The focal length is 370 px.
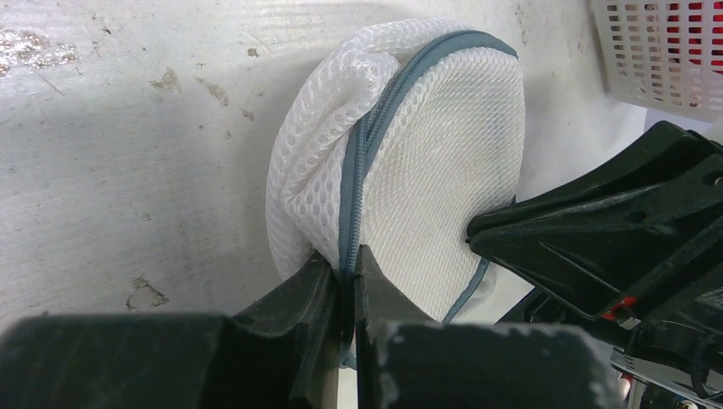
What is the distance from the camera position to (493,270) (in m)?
0.281

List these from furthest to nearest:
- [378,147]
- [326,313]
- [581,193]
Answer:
[581,193]
[378,147]
[326,313]

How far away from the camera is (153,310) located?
5.12 inches

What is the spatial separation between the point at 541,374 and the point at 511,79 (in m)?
0.170

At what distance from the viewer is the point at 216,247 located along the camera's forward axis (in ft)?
0.462

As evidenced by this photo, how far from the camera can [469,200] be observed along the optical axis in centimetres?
20.8

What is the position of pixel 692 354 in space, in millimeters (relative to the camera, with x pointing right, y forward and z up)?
(277, 303, -120)

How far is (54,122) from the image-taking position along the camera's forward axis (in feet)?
0.337

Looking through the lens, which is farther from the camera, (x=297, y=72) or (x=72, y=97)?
(x=297, y=72)

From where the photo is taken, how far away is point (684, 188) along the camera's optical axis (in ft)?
0.551

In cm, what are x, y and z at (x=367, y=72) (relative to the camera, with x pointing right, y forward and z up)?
(0.2, 10.7, 4.0)

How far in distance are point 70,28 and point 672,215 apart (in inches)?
9.40

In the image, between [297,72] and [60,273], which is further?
[297,72]

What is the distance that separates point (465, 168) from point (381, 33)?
93 mm

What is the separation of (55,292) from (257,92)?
0.093m

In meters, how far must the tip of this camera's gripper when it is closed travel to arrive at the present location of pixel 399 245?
0.035

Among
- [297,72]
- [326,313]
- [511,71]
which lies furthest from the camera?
[511,71]

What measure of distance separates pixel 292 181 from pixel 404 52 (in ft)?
0.192

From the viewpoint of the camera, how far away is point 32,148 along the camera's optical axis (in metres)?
0.101

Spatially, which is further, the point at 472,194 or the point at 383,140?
the point at 472,194

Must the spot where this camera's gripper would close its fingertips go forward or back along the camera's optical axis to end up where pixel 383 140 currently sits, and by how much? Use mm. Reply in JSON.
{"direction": "back", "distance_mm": 26}

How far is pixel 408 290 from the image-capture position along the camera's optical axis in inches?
7.52

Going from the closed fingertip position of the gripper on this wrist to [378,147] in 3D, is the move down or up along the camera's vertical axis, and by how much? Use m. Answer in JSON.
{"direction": "up", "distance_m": 0.037}

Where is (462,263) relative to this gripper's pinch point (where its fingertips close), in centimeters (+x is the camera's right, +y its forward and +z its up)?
(6.7, 7.3, -1.6)

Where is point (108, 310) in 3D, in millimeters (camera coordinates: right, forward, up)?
(-83, 121, -34)

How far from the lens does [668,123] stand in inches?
7.63

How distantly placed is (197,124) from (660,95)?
1.317 ft
